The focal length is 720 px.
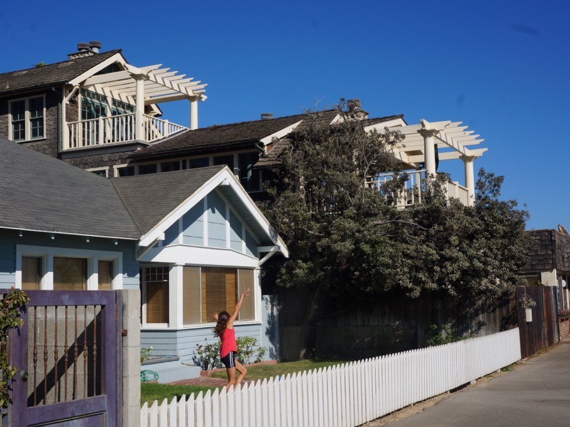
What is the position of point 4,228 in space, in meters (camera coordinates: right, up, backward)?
(-4.94, -0.26, -12.52)

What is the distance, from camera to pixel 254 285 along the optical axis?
64.8 feet

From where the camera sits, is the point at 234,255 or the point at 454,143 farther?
the point at 454,143

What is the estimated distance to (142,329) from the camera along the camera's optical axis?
665 inches

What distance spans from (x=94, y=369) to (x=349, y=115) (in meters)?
15.2

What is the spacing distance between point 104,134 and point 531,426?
19290mm

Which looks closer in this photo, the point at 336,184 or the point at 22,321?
the point at 22,321

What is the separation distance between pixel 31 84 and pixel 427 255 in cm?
1607

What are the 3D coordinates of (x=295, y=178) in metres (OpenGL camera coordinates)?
(0.31, 1.01, -20.85)

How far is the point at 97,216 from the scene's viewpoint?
603 inches

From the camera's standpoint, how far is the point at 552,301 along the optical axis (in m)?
25.7

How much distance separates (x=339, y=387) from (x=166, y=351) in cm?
718

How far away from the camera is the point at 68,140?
2598 centimetres

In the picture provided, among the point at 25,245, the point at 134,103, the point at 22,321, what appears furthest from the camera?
the point at 134,103

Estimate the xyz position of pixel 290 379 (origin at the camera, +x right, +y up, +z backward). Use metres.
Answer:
(0.07, -2.17, -9.38)

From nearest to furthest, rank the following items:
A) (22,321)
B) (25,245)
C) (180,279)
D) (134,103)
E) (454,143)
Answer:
(22,321)
(25,245)
(180,279)
(454,143)
(134,103)

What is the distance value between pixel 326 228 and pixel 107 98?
1300cm

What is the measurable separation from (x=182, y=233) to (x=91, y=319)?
9.65 m

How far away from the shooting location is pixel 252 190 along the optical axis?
23.6 metres

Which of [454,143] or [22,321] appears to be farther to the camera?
[454,143]

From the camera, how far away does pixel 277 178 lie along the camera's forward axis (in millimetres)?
22859

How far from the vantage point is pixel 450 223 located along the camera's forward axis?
1816 cm

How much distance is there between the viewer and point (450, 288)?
59.5 ft
